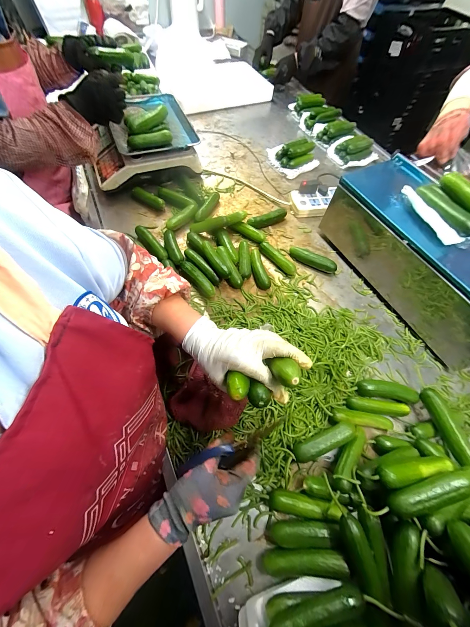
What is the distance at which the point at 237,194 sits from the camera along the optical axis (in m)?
0.752

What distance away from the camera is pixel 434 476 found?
0.336 meters

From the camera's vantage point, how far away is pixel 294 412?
44.4cm

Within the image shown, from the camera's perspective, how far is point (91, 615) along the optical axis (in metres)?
0.225

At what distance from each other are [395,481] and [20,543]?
16.57 inches

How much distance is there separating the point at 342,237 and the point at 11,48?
842mm

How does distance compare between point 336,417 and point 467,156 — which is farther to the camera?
point 467,156

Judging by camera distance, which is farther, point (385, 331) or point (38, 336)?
point (385, 331)

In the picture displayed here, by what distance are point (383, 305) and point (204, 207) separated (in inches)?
21.98

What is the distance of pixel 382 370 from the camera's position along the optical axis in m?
0.512

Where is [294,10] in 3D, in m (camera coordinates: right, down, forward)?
(0.270, -1.363, 1.042)

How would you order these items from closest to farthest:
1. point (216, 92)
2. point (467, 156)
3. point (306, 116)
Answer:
point (467, 156) → point (306, 116) → point (216, 92)

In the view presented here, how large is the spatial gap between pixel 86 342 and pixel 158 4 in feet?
5.863

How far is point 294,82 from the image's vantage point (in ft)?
3.581

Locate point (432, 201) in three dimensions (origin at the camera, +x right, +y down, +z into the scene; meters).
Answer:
(0.396, -0.224, 0.464)

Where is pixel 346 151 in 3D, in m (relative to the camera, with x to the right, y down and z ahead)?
(0.392, -0.572, 0.816)

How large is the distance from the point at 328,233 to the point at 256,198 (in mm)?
255

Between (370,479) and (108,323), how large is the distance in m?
0.421

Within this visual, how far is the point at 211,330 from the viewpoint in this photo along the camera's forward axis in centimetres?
34.0

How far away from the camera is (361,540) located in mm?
316

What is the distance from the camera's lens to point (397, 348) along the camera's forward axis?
1.760ft

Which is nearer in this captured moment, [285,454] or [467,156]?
[285,454]

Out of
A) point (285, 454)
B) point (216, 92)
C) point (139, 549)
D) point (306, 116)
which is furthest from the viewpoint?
point (216, 92)
